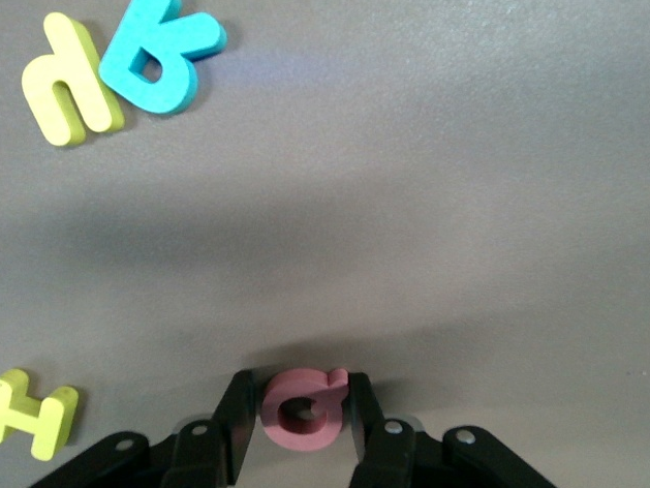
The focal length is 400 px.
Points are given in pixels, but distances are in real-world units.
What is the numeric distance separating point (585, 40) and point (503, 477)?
123 mm

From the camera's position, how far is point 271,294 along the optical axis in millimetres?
145

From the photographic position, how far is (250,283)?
0.14 m

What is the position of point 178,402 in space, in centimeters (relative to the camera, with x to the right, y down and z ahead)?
(-5.9, 6.4, 16.0)

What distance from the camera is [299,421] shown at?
15.8cm

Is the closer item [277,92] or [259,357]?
[277,92]

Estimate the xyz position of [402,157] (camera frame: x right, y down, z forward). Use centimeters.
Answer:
(2.5, -2.8, 12.9)

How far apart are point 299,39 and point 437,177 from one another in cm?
6.1

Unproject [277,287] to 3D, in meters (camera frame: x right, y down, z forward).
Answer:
(-0.017, 0.016, 0.144)

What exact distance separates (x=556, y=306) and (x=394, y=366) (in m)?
0.06

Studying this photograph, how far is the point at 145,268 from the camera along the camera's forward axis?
0.474ft

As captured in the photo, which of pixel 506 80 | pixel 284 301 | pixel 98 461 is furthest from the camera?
pixel 284 301

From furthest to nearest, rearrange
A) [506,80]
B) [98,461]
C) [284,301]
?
[284,301] → [506,80] → [98,461]

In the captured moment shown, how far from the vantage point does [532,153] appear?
127mm

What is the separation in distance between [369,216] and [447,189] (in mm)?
27

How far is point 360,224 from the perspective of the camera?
5.36 inches

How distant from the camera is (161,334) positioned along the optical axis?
15.2cm

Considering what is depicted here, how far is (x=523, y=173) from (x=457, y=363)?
7.2 cm

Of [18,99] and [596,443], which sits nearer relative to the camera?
[18,99]

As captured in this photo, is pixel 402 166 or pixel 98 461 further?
pixel 402 166

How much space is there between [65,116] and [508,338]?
0.17 metres

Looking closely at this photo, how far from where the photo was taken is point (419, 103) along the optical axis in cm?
12.5

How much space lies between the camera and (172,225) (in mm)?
140
